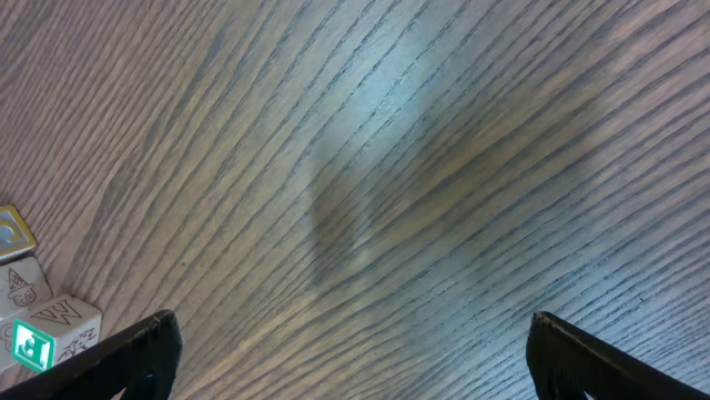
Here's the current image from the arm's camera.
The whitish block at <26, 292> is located 0.25m from the end effector's fingertips.
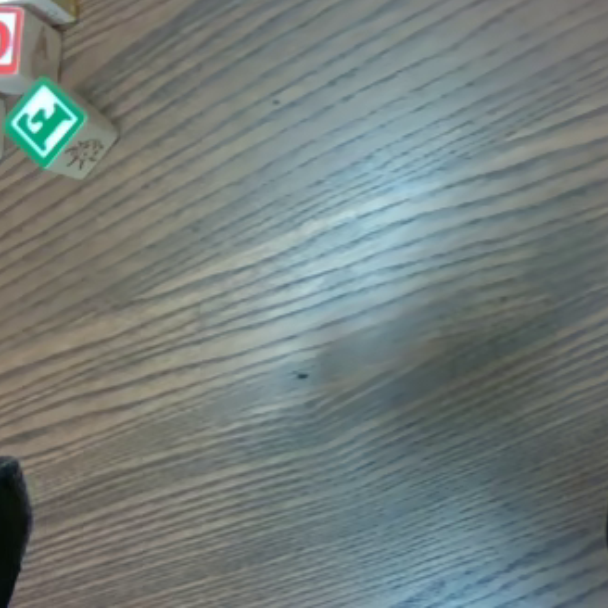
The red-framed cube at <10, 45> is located 0.25m from the end effector's fingertips.
